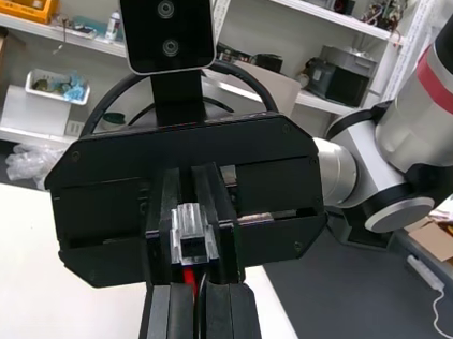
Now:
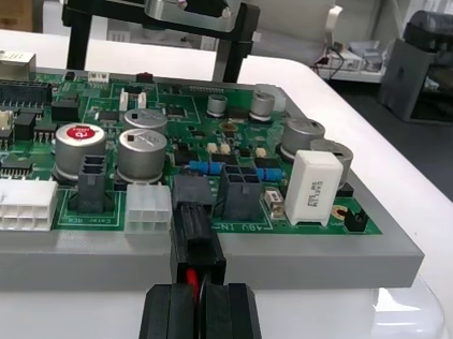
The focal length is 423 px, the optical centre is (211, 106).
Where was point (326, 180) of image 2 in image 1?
out of view
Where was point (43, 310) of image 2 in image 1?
out of view
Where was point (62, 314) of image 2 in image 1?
out of view
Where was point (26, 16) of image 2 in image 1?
out of view
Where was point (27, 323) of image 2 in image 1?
out of view
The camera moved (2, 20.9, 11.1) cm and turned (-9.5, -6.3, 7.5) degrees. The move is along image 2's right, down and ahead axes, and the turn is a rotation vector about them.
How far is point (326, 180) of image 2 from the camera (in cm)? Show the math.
Same point in image 1: out of view, so can't triangulate
Estimated depth ≈ 14.1 cm
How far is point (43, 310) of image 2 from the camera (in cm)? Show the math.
Same point in image 1: out of view, so can't triangulate
Estimated depth ≈ 13.2 cm
